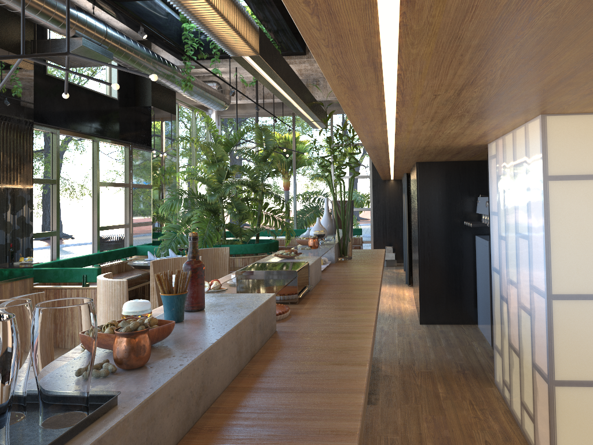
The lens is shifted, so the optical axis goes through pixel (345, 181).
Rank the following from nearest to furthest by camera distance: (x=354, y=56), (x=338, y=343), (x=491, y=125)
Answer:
(x=354, y=56) → (x=338, y=343) → (x=491, y=125)

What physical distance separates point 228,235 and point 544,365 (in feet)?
34.6

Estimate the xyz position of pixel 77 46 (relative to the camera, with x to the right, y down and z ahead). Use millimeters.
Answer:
(-3090, -1556, 5918)

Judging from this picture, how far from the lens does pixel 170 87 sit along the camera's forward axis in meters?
8.64

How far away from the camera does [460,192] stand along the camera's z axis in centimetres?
640

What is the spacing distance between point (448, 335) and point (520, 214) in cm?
296

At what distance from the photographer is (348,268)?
3928mm

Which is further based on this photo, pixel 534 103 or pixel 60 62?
pixel 60 62

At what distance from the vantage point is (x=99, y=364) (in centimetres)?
118

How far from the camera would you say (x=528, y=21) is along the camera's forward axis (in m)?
1.32

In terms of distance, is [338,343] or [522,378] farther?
[522,378]

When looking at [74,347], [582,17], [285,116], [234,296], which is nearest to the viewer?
[74,347]

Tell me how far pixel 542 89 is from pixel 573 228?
3.29 feet

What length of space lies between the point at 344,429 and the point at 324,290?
1.82 meters

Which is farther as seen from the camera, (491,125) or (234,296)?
(491,125)

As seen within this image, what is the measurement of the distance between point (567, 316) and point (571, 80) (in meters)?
1.41

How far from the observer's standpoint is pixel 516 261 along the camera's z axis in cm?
348

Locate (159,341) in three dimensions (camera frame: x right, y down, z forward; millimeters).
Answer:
(-495, 427, 1371)

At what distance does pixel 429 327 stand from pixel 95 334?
5.72 meters

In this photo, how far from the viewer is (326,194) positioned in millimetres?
12956

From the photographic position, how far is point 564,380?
279 centimetres

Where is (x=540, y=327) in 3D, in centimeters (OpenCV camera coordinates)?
(112, 83, 294)

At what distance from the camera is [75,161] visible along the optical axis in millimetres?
7521
